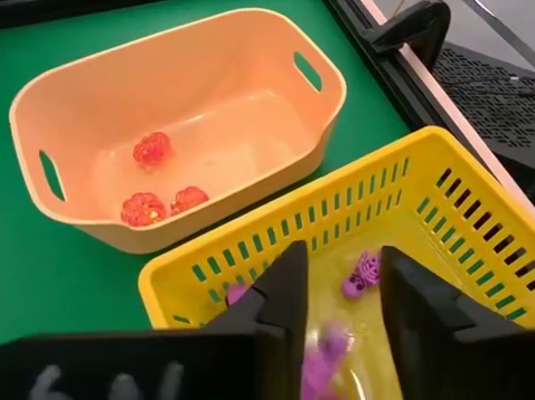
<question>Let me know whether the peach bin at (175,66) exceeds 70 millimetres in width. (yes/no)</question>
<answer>yes</answer>
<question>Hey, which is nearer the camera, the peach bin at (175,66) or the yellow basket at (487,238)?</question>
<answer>the yellow basket</answer>
